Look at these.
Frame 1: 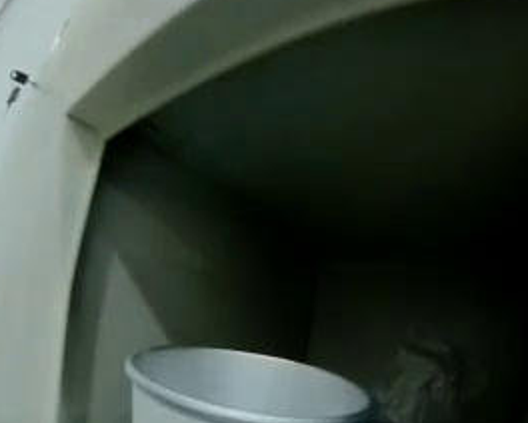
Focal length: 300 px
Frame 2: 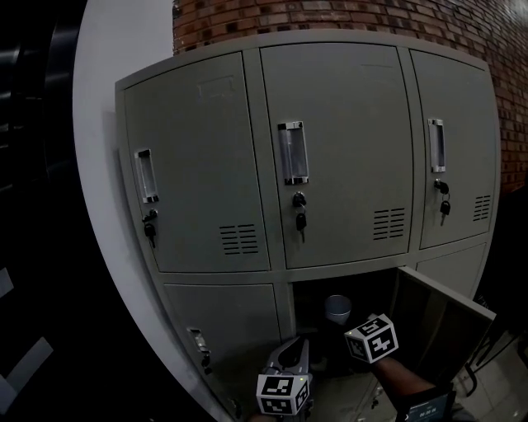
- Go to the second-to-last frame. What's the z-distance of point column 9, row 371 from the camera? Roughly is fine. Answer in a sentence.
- Relative to the camera, point column 9, row 371 sits at a depth of 107 mm.
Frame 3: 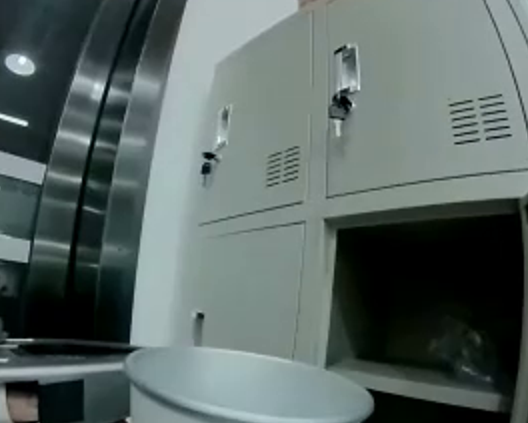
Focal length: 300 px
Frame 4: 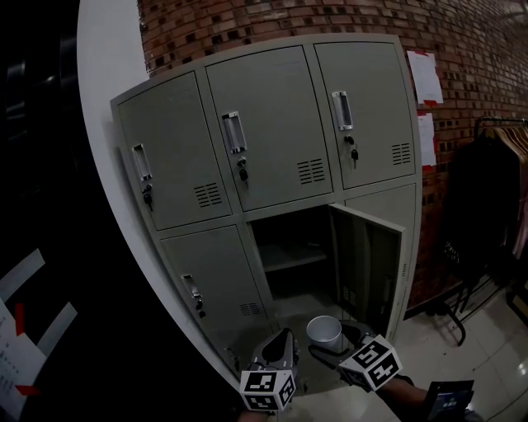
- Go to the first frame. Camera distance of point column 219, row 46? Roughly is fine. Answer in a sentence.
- Point column 219, row 46 lies at roughly 110 mm from the camera.
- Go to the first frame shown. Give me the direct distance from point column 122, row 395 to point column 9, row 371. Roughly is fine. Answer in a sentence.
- Point column 122, row 395 and point column 9, row 371 sit about 89 mm from each other.
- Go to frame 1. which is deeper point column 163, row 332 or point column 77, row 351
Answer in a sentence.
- Of point column 163, row 332 and point column 77, row 351, the camera is farther from point column 163, row 332.
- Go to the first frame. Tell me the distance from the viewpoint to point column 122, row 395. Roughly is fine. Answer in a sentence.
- The range from the camera to point column 122, row 395 is 172 mm.
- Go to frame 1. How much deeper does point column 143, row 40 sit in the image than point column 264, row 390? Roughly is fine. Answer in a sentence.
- Compared with point column 264, row 390, point column 143, row 40 is farther from the lens by 32 mm.
